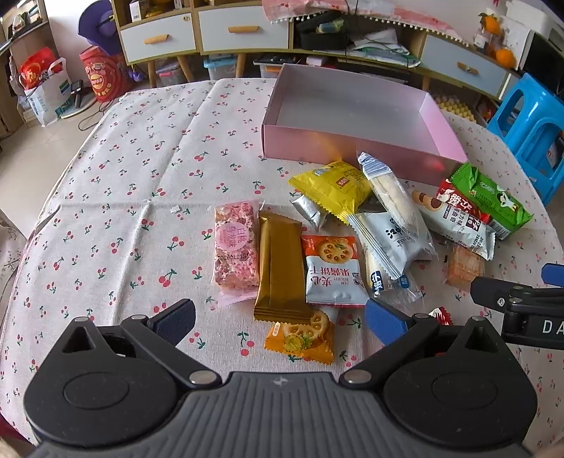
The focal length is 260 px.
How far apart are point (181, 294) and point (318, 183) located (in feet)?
0.49

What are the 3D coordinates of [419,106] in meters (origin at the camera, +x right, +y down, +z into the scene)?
(0.236, -0.227, 0.359)

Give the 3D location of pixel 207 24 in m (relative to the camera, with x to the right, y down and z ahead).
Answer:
(-0.289, -0.857, 0.746)

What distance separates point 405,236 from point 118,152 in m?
0.37

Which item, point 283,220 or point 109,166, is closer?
point 283,220

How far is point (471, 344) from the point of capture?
71 mm

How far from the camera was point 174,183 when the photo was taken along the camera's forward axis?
0.889 feet

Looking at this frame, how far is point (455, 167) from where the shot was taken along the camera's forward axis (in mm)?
246

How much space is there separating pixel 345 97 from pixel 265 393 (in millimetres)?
430

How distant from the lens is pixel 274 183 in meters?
0.27

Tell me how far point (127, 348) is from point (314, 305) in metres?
0.14

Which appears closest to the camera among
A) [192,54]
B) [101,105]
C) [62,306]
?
[62,306]

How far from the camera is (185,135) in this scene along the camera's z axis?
0.32 metres

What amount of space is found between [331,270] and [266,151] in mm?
158

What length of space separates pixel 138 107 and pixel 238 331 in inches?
16.28

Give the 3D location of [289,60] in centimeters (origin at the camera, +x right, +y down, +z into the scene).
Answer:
(4.1, -74.6, 90.5)

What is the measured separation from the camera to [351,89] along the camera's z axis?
1.182ft

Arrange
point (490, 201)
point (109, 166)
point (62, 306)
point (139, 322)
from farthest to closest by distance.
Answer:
point (109, 166) > point (490, 201) > point (62, 306) > point (139, 322)

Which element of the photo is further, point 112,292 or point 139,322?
point 112,292

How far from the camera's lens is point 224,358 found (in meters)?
0.18

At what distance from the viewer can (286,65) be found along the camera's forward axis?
34.2 cm

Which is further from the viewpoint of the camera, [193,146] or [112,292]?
[193,146]

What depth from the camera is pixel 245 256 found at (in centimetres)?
19.9
